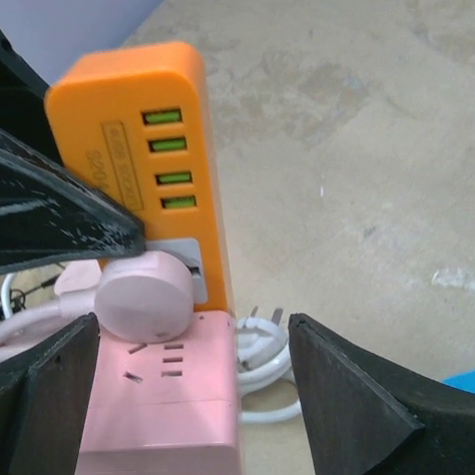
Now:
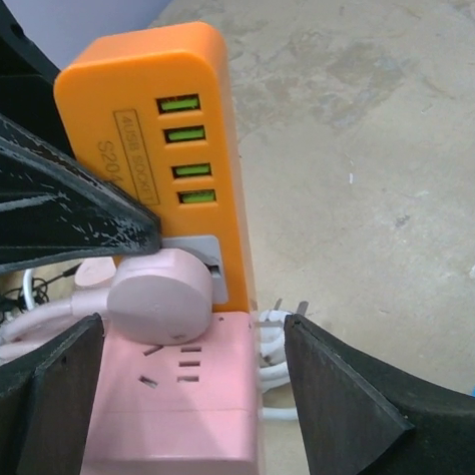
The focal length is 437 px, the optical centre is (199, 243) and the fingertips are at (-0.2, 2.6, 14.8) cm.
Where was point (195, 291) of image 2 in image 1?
[178, 290]
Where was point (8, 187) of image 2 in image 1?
[0, 194]
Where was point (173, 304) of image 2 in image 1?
[158, 302]
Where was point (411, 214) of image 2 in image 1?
[377, 225]
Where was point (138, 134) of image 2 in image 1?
[124, 144]
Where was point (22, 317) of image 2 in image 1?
[5, 323]
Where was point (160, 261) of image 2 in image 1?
[145, 262]
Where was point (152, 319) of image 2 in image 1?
[138, 317]
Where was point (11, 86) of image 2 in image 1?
[0, 98]
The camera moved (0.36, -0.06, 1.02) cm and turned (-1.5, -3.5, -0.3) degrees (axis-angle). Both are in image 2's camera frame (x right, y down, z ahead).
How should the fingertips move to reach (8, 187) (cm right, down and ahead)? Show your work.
Match in image 1: (0, 194)
Lens distortion: small
Without the rotation = (0, 194) rotated by (1.5, 3.5, 0.3) degrees = (31, 183)
Shift in x = 31 - 8 = 23 px
Pixels from centre = 31 - 199 = -168 px
Depth = (focal length * move right - pixels from centre * move ahead) / shift = (437 * 0.36 - (-168) * 1.02) / 23 = (157.32 - (-171.36)) / 23 = 328.68 / 23 = 14.3 cm
Right of the camera = (x - centre x) * depth / focal length = (8 - 199) * 14.3 / 437 = -6.3 cm
Down from the camera = (y - centre y) * depth / focal length = (187 - 243) * 14.3 / 437 = -1.8 cm
Offset = (right, down, depth) - fingertips = (-6.3, -1.8, 14.3) - (-0.2, 2.6, 14.8) = (-6.1, -4.4, -0.5) cm
Would the fingertips close on that exact spot? no
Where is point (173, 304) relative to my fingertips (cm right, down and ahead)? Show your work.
Match in image 1: (158, 302)
Lens distortion: too large to triangulate
Estimated depth ≈ 14.5 cm
Right of the camera = (x - centre x) * depth / focal length = (173 - 199) * 14.5 / 437 = -0.9 cm
Down from the camera = (y - centre y) * depth / focal length = (304 - 243) * 14.5 / 437 = 2.0 cm
Offset = (right, down, depth) - fingertips = (-0.9, 2.0, 14.5) - (-0.2, 2.6, 14.8) = (-0.7, -0.6, -0.3) cm
Would the fingertips close on that exact spot? yes
